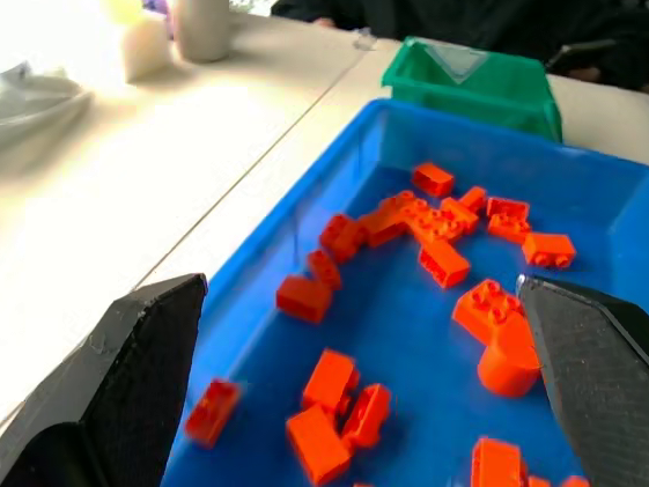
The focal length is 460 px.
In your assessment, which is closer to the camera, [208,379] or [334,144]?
[208,379]

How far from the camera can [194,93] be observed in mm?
497

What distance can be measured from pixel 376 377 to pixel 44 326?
192mm

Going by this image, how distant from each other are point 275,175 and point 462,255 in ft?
0.544

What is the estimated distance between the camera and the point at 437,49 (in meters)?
0.471

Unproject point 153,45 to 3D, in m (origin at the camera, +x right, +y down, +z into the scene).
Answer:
(-0.190, -0.219, 0.506)

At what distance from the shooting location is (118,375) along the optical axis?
2.42 inches

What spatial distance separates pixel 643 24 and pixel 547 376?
99.3 centimetres

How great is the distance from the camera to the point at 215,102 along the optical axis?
48.6 cm

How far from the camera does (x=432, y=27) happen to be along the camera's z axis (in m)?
0.874

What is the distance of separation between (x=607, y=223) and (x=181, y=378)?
379 millimetres

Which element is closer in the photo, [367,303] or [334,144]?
[367,303]

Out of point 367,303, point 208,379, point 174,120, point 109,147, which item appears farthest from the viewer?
point 174,120

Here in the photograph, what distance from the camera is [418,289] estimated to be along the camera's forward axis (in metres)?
0.300

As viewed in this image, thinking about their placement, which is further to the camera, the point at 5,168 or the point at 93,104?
the point at 93,104

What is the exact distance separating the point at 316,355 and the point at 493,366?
0.096 meters

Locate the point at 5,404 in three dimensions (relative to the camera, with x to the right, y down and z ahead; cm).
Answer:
(-15.9, 8.0, 22.1)

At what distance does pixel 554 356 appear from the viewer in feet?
0.280

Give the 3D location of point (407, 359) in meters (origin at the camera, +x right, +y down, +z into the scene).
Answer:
(0.048, 0.067, 0.262)

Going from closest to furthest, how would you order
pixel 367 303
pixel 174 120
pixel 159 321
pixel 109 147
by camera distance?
pixel 159 321 < pixel 367 303 < pixel 109 147 < pixel 174 120

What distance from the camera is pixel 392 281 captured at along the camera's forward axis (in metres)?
0.305

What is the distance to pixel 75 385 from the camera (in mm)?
59

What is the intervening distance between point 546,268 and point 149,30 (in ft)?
1.500
